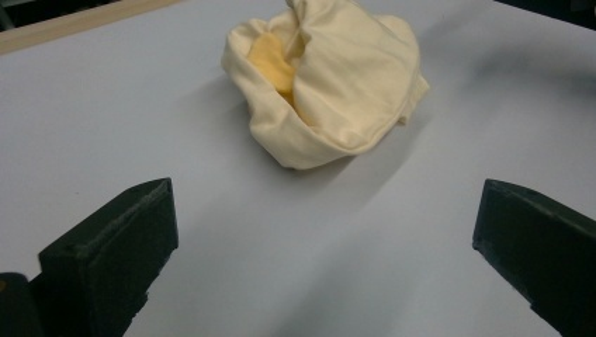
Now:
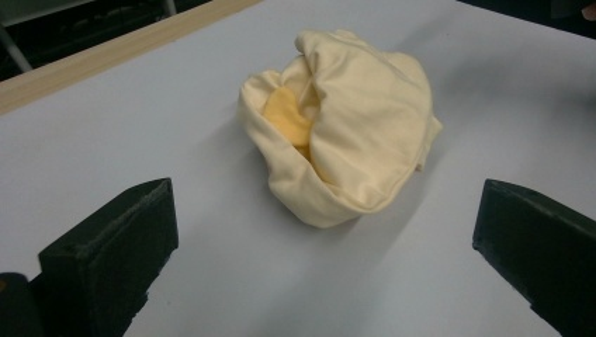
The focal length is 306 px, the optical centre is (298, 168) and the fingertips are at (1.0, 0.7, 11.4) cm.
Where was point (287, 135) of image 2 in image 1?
[271, 79]
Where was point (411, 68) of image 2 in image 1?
[401, 29]
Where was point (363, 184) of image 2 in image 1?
[345, 129]
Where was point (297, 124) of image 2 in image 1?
[281, 70]
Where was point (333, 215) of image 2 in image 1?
[313, 154]
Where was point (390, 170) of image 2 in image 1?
[372, 118]
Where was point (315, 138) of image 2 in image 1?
[298, 81]
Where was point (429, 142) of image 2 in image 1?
[415, 99]
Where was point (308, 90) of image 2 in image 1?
[295, 41]
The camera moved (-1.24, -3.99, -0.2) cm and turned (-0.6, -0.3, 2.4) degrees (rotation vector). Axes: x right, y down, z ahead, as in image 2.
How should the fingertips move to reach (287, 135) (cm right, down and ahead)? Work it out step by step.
Match in image 1: (271, 79)
Lens distortion: small
Corrected for the turn = (271, 79) rotated by (0.6, 0.3, -2.4) degrees = (269, 77)
Disparity in y = 77 - 135 = -58 px
Pixels from centre = 77 - 168 = -91 px
Depth = (focal length * move down - pixels from centre * move ahead) / disparity = (306 * (-3.99) - (-91) * (-0.2)) / (-58) = (-1220.94 - 18.2) / (-58) = -1239.14 / (-58) = 21.4 cm
Right of the camera = (x - centre x) * depth / focal length = (287 - 298) * 21.4 / 306 = -0.8 cm
Down from the camera = (y - centre y) * depth / focal length = (135 - 168) * 21.4 / 306 = -2.3 cm
From the fingertips = (right, down, depth) - fingertips = (-0.8, -2.3, 21.4) - (1.0, 0.7, 11.4) = (-1.8, -3.0, 10.0) cm
Would closing now pinch that exact spot? no
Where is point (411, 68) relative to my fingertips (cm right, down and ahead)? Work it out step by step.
Match in image 1: (401, 29)
Lens distortion: small
Corrected for the turn = (401, 29) rotated by (0.6, 0.3, -2.4) degrees = (397, 21)
Disparity in y = 21 - 68 = -47 px
Pixels from centre = 21 - 168 = -147 px
Depth = (focal length * move down - pixels from centre * move ahead) / disparity = (306 * (-3.99) - (-147) * (-0.2)) / (-47) = (-1220.94 - 29.4) / (-47) = -1250.34 / (-47) = 26.6 cm
Right of the camera = (x - centre x) * depth / focal length = (411 - 298) * 26.6 / 306 = 9.8 cm
Down from the camera = (y - centre y) * depth / focal length = (68 - 168) * 26.6 / 306 = -8.7 cm
From the fingertips = (right, down, depth) - fingertips = (9.8, -8.7, 26.6) - (1.0, 0.7, 11.4) = (8.8, -9.4, 15.2) cm
Would closing now pinch that exact spot? no
